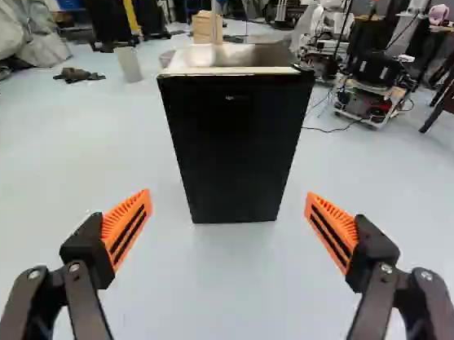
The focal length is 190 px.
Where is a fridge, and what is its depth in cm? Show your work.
Location: (236, 140)
Endpoints: (171, 136), (300, 130)
Size in the image = √((300 − 171)² + (136 − 130)²) = 129 px
Physical size ≈ 45.4 cm
Depth = focal length × physical size / size in the image = 190 × 45.4 / 129 = 66.9 cm
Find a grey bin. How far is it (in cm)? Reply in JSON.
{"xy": [129, 65], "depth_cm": 248.5}
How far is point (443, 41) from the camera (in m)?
2.07
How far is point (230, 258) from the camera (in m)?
0.91
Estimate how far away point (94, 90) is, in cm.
247.1
